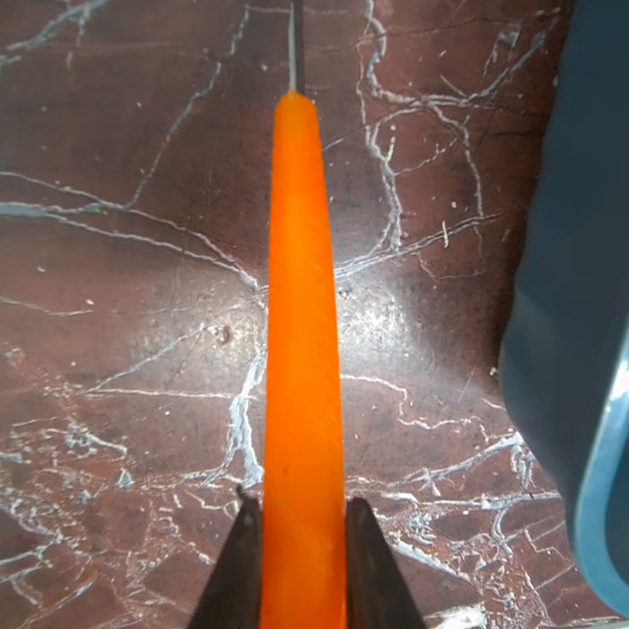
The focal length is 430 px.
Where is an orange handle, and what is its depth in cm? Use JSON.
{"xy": [302, 530], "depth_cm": 8.2}
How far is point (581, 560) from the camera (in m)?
0.11
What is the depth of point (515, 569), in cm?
21.5
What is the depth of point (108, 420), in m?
0.16
